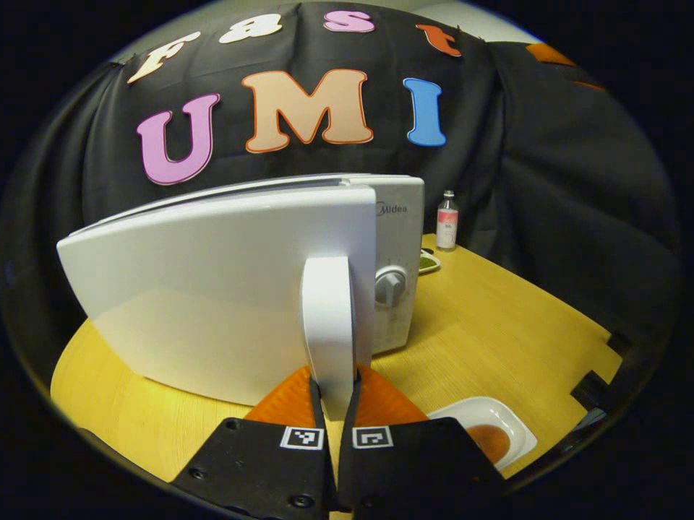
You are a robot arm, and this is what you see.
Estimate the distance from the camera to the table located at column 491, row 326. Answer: Approx. 12.2 in
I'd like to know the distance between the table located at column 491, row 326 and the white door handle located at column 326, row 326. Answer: Approx. 13.5 in
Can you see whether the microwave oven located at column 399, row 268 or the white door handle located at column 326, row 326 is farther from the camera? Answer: The microwave oven
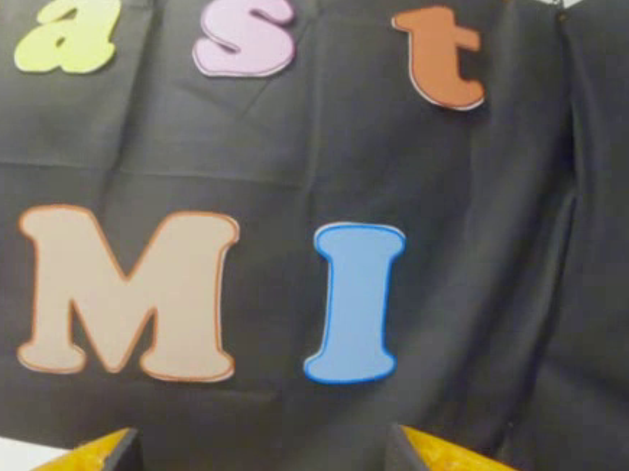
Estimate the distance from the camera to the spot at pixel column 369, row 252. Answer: Approx. 29.7 in
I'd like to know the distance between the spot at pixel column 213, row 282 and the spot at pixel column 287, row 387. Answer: Approx. 9.0 in
